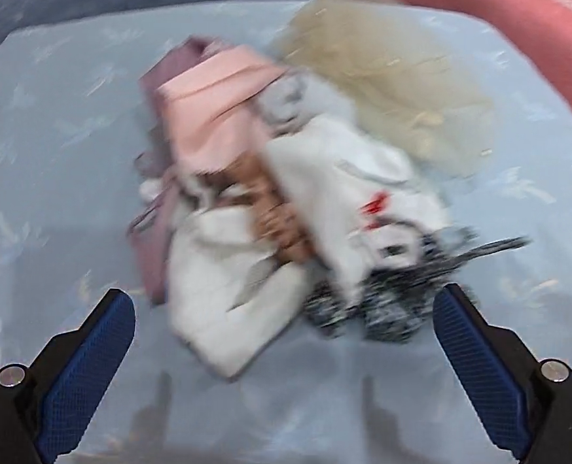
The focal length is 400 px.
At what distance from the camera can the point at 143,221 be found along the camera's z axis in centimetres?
23.1

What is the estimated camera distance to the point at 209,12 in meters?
0.402

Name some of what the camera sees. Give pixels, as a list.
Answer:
- cream mesh pouf [394, 85]

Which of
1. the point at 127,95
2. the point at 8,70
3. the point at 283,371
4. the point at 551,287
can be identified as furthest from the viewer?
the point at 8,70

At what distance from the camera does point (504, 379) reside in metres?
0.073

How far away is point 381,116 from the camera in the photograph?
0.266 metres

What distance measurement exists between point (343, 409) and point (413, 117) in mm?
198

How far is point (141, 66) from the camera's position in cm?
33.9

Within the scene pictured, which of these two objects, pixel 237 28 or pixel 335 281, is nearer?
pixel 335 281

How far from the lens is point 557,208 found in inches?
10.27

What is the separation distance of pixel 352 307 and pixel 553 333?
136 mm

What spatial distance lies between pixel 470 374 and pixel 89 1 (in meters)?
0.596

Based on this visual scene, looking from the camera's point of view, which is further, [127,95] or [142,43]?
[142,43]

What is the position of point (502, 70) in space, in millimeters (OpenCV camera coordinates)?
(241, -170, 370)

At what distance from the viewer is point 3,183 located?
0.252 metres

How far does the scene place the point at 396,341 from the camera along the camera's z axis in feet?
0.663

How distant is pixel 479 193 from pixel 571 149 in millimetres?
141

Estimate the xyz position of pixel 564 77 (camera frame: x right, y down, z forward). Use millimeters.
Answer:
(377, -194, 416)
